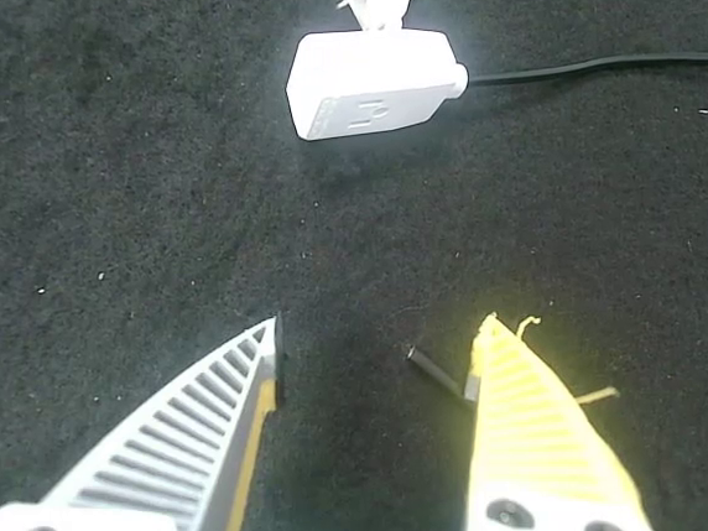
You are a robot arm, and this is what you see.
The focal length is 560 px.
Is point (683,154) nearer than 400 millimetres to the camera or not? Answer: yes
What's the distance from my viewpoint to point (553,79)? A rough figure will do. Answer: 226 millimetres
the camera and point (625,402) less than 100 millimetres apart? Answer: no
